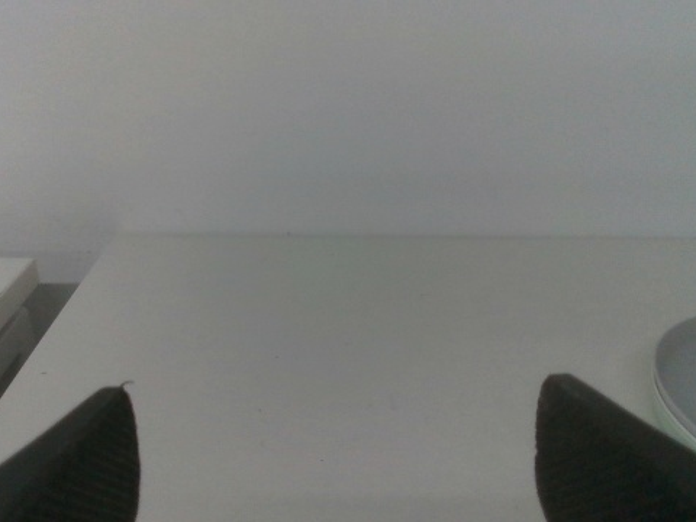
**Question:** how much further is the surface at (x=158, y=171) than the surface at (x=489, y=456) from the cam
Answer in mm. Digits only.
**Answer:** 238

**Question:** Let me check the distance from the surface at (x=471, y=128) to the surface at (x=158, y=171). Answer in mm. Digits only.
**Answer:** 299

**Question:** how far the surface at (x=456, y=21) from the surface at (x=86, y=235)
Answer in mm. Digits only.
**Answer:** 408

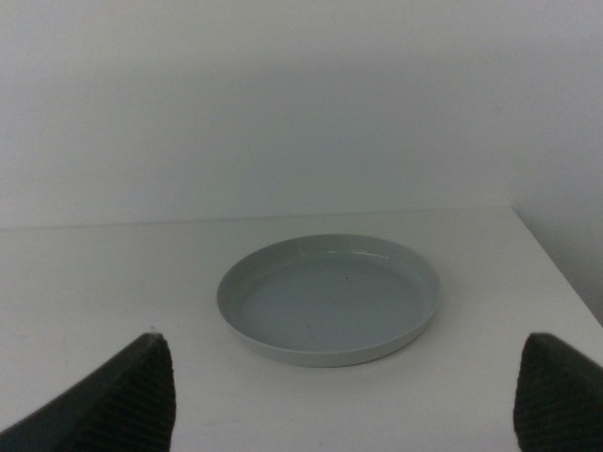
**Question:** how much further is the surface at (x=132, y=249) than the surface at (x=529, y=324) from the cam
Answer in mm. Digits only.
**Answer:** 160

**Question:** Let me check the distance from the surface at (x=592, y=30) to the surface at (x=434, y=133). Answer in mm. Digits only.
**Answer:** 181

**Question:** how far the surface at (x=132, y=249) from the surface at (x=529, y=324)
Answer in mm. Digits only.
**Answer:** 397

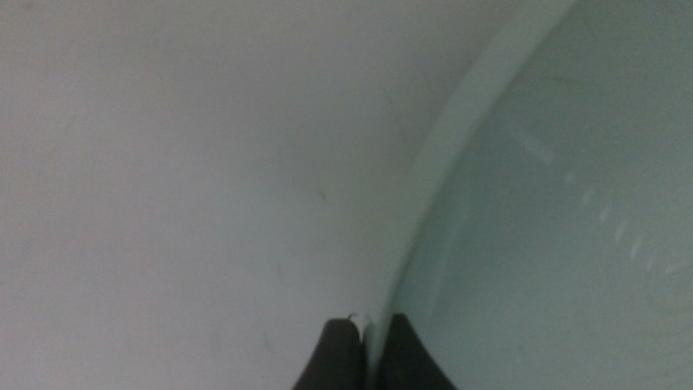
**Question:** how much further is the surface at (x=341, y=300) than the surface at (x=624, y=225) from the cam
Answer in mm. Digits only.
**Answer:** 29

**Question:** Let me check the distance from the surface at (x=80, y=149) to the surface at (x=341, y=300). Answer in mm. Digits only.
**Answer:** 71

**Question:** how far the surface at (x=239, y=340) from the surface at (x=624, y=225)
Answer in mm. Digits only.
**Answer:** 89

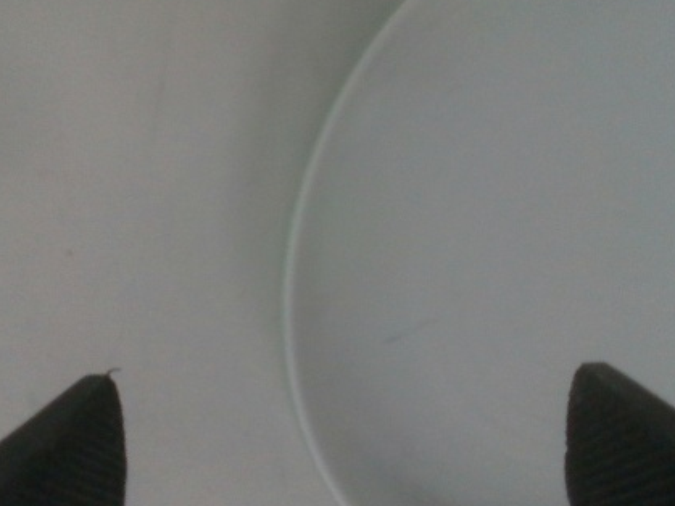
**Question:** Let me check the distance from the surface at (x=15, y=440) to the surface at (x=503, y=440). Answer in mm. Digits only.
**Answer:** 141

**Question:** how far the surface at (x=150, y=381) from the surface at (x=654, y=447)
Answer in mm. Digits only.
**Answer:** 118

